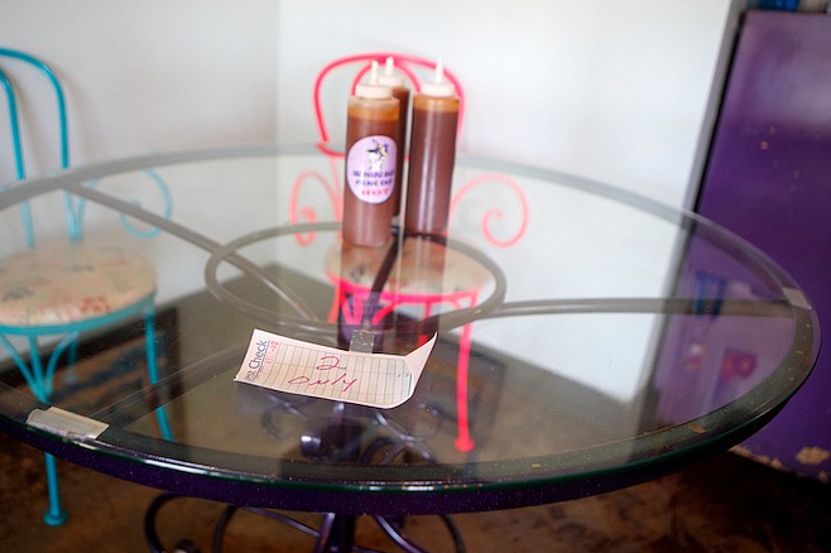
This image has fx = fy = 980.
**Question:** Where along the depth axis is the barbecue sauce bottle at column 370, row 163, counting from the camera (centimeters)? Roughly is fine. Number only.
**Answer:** 125

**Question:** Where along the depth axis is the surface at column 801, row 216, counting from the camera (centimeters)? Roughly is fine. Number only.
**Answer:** 173

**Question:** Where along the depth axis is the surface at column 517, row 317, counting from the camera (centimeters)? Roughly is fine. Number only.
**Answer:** 123

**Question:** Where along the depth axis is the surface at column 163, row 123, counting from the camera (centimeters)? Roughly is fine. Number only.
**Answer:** 216

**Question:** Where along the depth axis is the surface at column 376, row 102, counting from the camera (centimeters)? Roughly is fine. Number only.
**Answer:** 124

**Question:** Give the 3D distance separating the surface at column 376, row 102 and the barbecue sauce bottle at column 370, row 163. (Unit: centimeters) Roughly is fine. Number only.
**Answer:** 8

